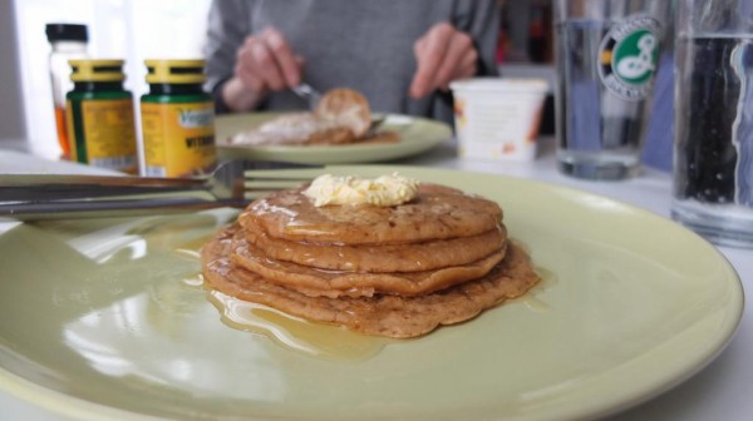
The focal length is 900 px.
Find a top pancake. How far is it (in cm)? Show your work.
Location: (372, 218)
Edge pixels: (239, 218), (500, 216)
Span in the image = sqrt((500 - 239)^2 + (218 - 216)^2) = 261 px
Physical span ≈ 9.2 cm
Depth = focal length * physical span / span in the image = 900 * 9.2 / 261 = 31.7 cm
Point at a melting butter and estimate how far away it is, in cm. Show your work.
Location: (362, 189)
Edge pixels: (304, 192), (417, 189)
Span in the image = sqrt((417 - 304)^2 + (192 - 189)^2) = 113 px
Physical span ≈ 4.2 cm
Depth = focal length * physical span / span in the image = 900 * 4.2 / 113 = 33.5 cm
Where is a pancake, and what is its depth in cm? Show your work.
Location: (373, 307)
Edge pixels: (205, 277), (523, 292)
Span in the image = sqrt((523 - 205)^2 + (292 - 277)^2) = 318 px
Physical span ≈ 10.6 cm
Depth = focal length * physical span / span in the image = 900 * 10.6 / 318 = 30.0 cm
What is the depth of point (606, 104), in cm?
48.8
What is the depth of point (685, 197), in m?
0.385
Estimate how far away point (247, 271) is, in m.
0.325
